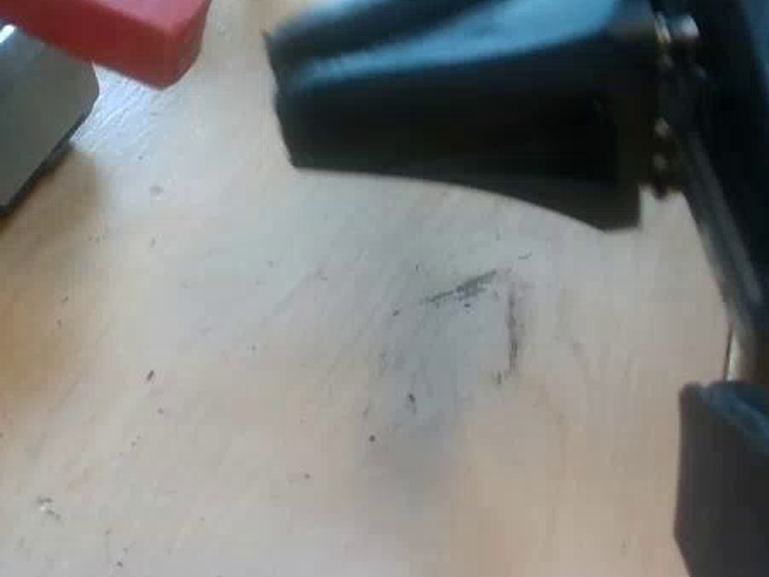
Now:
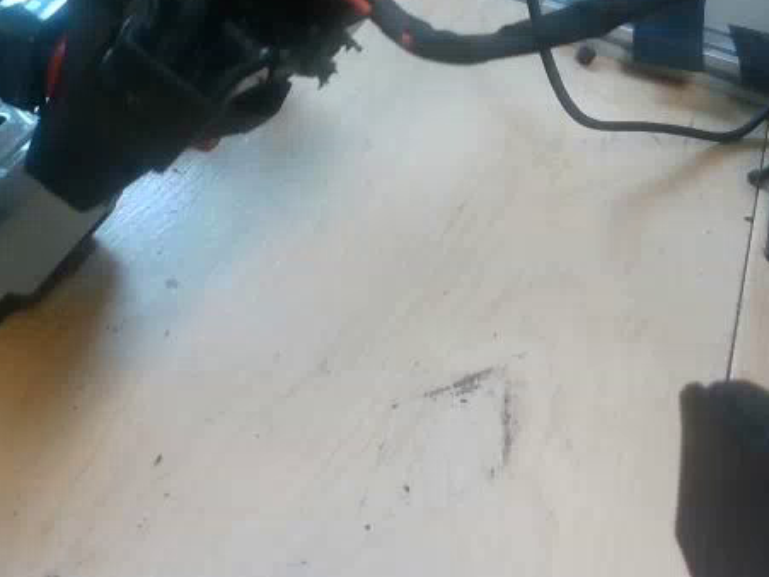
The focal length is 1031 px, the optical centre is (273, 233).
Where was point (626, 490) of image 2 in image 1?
[637, 392]
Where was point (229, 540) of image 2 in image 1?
[228, 456]
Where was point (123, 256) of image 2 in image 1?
[103, 162]
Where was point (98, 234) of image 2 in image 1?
[75, 139]
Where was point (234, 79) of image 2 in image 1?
moved
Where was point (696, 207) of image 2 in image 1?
hidden
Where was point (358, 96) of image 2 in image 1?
out of view
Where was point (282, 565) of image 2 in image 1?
[284, 480]
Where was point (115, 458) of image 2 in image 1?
[104, 374]
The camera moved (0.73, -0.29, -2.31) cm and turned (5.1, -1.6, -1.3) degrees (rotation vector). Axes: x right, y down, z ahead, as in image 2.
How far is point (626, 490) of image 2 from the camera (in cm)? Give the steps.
Same point in image 1: (637, 392)
Lens distortion: small
Without the rotation = (637, 392) rotated by (-5.1, 1.6, 1.3) degrees = (672, 499)
Disparity in x = 672 - 626 = 46 px
Pixels from centre = 672 - 273 = 399 px
Depth = (focal length · move right - pixels from centre · move ahead) / disparity = (1031 · 0.73 - 399 · (-2.31)) / 46 = (752.63 - (-921.69)) / 46 = 1674.32 / 46 = 36.4 cm
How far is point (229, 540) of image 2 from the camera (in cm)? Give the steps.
Same point in image 1: (228, 456)
Lens distortion: small
Without the rotation = (228, 456) rotated by (-5.1, 1.6, 1.3) degrees = (250, 553)
Disparity in x = 250 - 229 = 21 px
Pixels from centre = 250 - 273 = -23 px
Depth = (focal length · move right - pixels from centre · move ahead) / disparity = (1031 · 0.73 - (-23) · (-2.31)) / 21 = (752.63 - 53.13) / 21 = 699.5 / 21 = 33.3 cm
